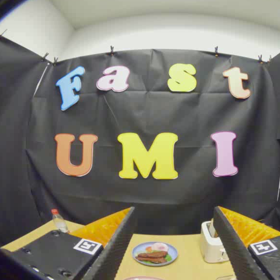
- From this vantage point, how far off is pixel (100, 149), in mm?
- I'd say 911 mm.
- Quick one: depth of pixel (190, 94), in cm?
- That's 87.9 cm.
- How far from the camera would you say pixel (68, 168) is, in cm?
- I'd estimate 92.1 cm.
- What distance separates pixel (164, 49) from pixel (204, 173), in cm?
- I'd say 101.0 cm.
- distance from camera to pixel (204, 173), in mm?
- Approximately 800 mm.
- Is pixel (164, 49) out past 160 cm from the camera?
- No.
